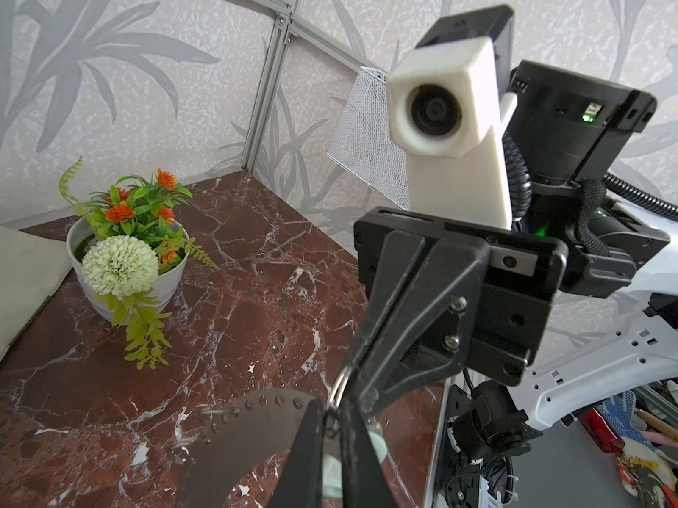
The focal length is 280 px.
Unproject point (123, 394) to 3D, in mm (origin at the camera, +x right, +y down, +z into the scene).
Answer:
(-267, 162, 348)

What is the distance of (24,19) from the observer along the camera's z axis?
0.343 meters

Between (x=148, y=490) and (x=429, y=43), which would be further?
(x=148, y=490)

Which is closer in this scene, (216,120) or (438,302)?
(438,302)

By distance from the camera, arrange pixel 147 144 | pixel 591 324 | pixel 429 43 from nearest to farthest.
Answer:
1. pixel 429 43
2. pixel 147 144
3. pixel 591 324

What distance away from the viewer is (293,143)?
798 millimetres

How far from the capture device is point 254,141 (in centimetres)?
82.2

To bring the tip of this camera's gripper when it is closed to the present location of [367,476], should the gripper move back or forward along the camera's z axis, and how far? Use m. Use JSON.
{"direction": "back", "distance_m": 0.031}

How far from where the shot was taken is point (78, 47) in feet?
1.314

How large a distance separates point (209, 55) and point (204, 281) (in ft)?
1.427

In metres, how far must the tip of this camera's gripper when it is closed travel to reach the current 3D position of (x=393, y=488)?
0.423

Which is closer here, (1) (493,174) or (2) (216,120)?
(1) (493,174)

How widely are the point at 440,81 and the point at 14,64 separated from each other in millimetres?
552

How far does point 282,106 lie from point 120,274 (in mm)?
630

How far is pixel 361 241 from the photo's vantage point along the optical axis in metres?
0.170

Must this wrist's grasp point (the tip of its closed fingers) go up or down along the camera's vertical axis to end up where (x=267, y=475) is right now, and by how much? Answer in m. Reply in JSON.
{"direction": "down", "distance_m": 0.210}

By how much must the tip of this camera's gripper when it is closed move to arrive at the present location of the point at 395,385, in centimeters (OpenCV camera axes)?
(2.6, 0.0, 2.5)

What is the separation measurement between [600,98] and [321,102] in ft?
2.186

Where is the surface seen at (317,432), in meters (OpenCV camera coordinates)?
(-0.006, 0.045, 0.077)

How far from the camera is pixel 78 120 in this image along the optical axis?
1.479 feet

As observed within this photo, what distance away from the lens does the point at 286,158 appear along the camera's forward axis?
2.710 feet

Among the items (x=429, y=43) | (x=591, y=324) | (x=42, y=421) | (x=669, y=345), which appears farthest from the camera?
(x=591, y=324)

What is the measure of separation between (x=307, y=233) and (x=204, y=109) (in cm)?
35.9

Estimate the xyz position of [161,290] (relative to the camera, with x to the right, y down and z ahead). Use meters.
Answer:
(-0.231, 0.044, 0.366)

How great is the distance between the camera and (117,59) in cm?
45.0

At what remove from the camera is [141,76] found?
1.627 ft

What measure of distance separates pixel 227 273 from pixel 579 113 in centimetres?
53.0
